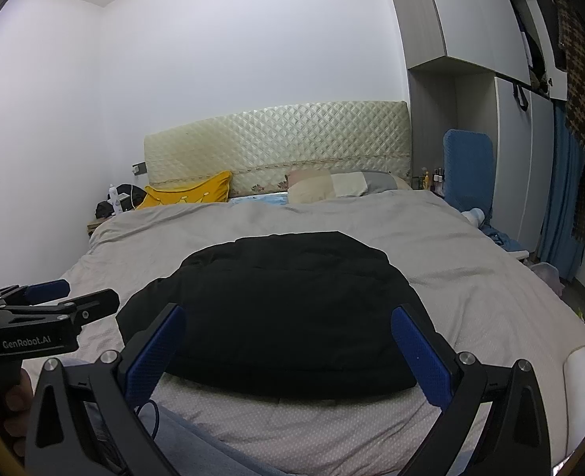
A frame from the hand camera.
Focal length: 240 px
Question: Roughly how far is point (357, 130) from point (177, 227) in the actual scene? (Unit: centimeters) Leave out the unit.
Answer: 111.0

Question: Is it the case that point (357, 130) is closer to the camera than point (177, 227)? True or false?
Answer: false

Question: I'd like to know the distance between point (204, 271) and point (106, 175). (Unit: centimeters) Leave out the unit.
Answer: 176.9

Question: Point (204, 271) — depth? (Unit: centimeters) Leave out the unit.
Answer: 43.2

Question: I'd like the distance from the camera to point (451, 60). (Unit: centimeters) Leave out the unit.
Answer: 75.6

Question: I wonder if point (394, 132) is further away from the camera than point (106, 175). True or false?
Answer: false

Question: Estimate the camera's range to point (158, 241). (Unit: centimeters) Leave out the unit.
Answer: 90.9

